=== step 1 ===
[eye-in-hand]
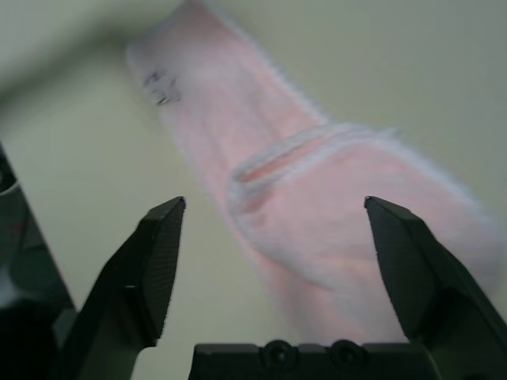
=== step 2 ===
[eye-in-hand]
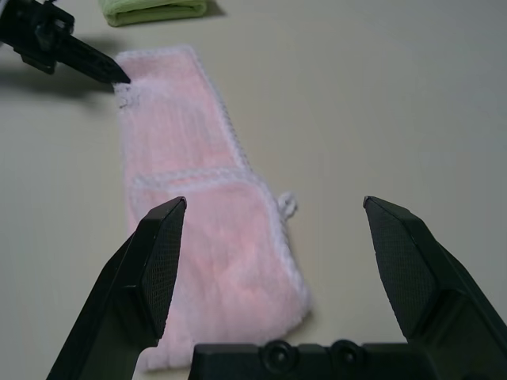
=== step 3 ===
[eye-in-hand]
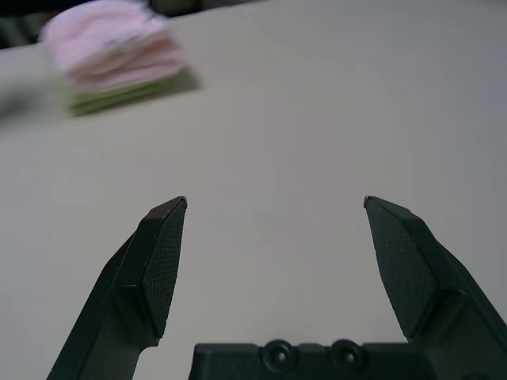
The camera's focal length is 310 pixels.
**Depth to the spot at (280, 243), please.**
11 in

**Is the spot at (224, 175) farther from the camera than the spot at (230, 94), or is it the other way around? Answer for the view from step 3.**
The spot at (230, 94)

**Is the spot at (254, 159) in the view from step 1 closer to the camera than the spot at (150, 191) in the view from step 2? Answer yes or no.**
Yes

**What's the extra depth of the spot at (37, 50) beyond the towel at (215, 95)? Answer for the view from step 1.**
3 in

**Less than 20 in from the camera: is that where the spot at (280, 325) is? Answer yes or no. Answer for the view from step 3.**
Yes

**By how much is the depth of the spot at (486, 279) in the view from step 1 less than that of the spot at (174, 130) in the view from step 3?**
8 in

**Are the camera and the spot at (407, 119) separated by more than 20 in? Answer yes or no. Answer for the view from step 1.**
No

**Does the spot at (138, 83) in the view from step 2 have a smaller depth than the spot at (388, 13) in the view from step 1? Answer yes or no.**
No

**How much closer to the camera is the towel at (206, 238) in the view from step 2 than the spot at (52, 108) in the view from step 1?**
2 in

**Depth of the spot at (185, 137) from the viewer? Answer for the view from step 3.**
15 in

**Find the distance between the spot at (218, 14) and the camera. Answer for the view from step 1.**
12 in

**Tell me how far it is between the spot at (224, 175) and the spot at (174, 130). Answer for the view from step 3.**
4 in

